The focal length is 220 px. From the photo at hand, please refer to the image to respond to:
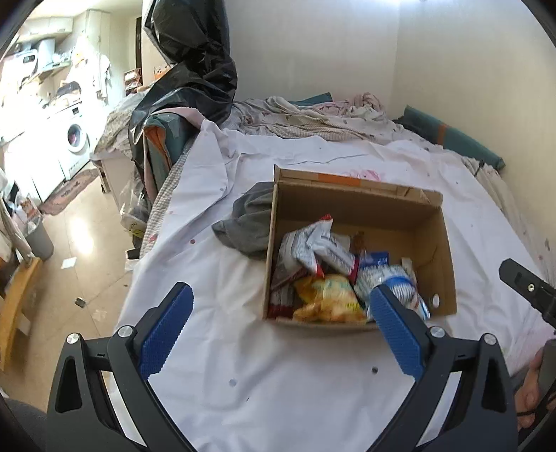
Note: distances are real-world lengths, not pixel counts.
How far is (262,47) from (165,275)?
1655 mm

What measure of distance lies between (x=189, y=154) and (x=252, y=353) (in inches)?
19.20

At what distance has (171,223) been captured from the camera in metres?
0.422

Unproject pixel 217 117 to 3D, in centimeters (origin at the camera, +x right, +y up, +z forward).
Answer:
(-23.0, 41.2, 73.8)

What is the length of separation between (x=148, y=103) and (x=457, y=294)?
1.100 metres

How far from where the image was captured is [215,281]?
0.347m

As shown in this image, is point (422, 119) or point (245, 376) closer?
point (245, 376)

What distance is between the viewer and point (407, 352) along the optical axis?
0.064m

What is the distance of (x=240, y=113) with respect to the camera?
1.067 meters

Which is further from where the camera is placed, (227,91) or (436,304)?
(227,91)

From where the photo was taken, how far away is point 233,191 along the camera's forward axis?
0.554 meters

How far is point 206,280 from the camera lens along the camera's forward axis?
34.5 centimetres

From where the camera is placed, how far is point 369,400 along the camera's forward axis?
203 mm

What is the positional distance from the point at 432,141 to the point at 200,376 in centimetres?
160.4

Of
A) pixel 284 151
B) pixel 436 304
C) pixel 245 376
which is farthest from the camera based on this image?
pixel 284 151

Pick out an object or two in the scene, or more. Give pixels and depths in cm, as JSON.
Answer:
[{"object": "sheet", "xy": [262, 386], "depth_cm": 22.4}, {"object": "cardboard box", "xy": [357, 206], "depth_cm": 32.9}, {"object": "bed", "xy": [244, 351], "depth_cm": 25.9}]

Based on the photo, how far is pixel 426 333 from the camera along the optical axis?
63mm

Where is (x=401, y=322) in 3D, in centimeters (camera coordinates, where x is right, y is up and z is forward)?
(5.1, -4.0, 7.4)
